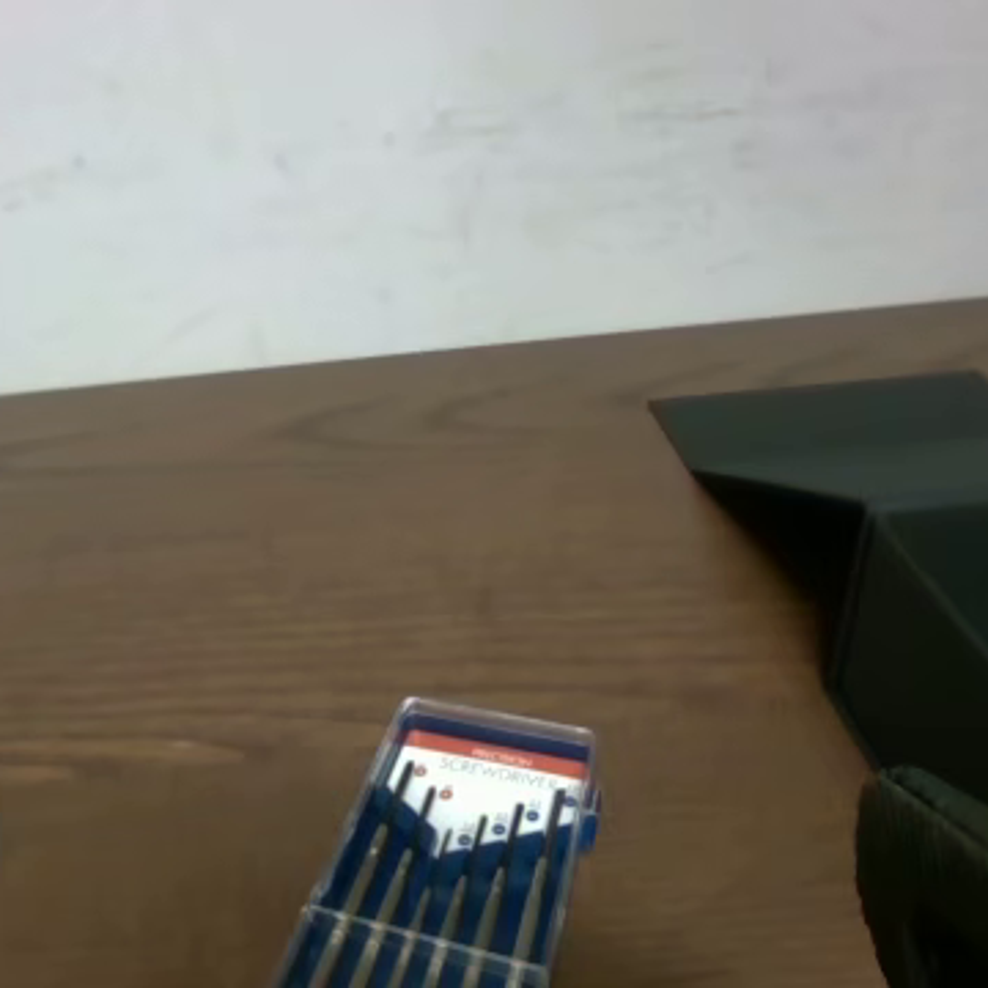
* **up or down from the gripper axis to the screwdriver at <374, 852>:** down
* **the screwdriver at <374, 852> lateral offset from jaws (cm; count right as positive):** -1.5
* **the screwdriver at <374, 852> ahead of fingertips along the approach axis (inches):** 5.0
